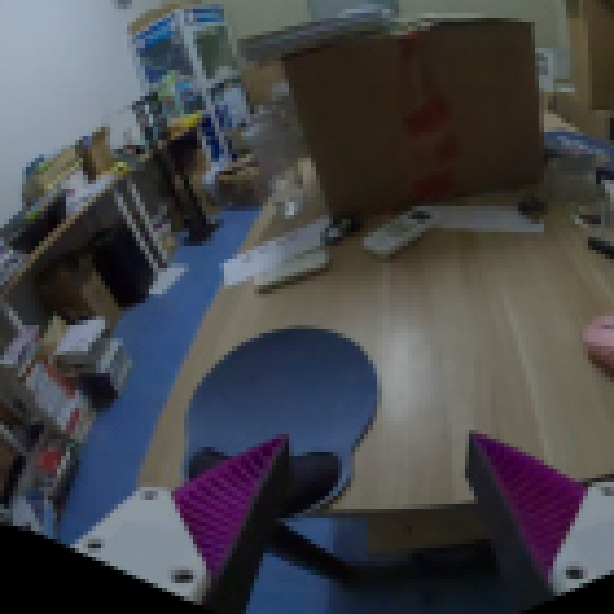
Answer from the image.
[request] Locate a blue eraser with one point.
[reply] not in this picture
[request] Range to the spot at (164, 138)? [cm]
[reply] 249.4
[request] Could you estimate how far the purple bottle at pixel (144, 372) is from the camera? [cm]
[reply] not in frame
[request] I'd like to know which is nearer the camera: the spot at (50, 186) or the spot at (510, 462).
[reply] spot at (510, 462)
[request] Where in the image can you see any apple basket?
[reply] no apple basket in view
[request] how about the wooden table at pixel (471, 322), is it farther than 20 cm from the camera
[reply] yes
